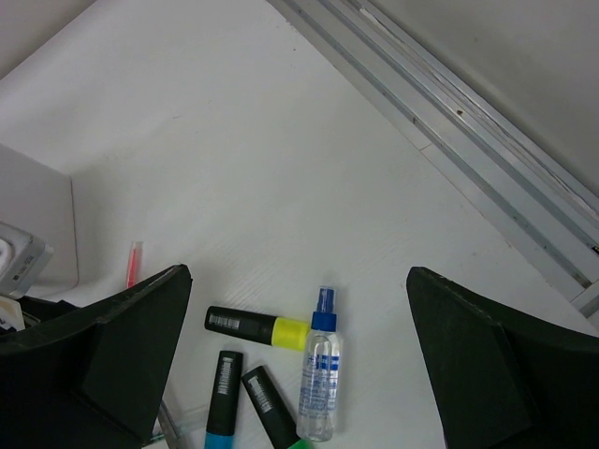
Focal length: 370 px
[INFO] the blue-capped bottle at (x=320, y=374) depth from viewpoint: 12.4 in.
[INFO] measured depth of pixel (x=308, y=420): 12.1 in.
[INFO] the metal rail at (x=468, y=140) camera distance: 14.7 in.
[INFO] which nearer pixel (x=186, y=253) or pixel (x=540, y=229): Pixel (x=540, y=229).
[INFO] depth at pixel (x=438, y=189): 13.9 in.
